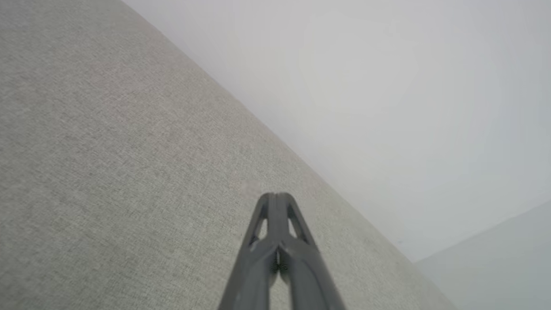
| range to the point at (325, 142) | 24.8 inches |
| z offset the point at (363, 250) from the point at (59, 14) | 4.5 inches |
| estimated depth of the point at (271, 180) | 12.9 inches |
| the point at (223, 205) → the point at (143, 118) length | 4.1 inches |
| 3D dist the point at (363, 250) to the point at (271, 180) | 6.8 inches |
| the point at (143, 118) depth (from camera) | 9.8 inches |
